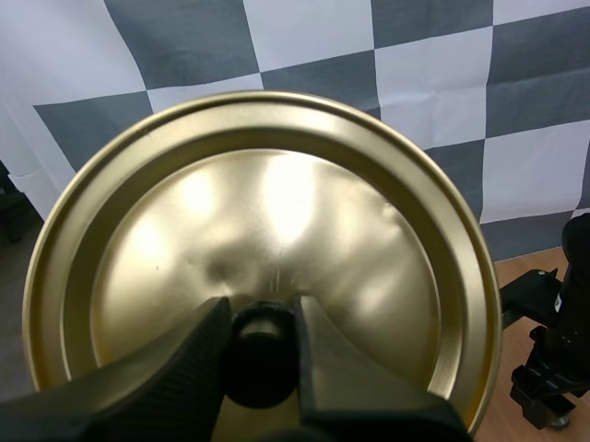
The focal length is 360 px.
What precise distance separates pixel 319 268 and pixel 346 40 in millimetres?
423

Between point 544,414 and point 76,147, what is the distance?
66.5cm

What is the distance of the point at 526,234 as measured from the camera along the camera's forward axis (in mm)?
632

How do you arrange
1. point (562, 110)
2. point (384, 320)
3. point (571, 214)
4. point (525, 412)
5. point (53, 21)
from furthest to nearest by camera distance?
point (571, 214) → point (562, 110) → point (53, 21) → point (525, 412) → point (384, 320)

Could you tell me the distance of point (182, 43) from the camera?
17.82 inches

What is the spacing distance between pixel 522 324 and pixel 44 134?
74.9 centimetres

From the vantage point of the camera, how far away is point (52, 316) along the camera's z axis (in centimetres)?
13.6

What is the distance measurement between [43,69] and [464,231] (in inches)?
21.18

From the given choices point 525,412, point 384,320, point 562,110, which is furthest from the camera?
point 562,110

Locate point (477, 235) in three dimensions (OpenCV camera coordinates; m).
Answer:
(0.065, 0.006, 0.131)

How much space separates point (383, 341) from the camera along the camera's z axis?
0.14 m

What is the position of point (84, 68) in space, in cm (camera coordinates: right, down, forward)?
(-27.8, -19.4, 45.4)

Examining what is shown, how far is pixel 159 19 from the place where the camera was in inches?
17.22

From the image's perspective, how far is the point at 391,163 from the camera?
5.30 inches

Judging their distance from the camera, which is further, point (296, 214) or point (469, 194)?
point (469, 194)

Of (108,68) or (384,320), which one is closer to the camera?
(384,320)

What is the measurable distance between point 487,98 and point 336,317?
50.5 cm

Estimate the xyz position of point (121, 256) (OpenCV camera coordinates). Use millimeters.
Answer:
(-72, 15, 143)

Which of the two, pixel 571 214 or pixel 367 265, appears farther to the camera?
pixel 571 214

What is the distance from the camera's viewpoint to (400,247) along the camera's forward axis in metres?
0.14

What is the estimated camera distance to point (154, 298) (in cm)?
14.2

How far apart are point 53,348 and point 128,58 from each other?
0.43 metres

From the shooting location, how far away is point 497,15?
461mm
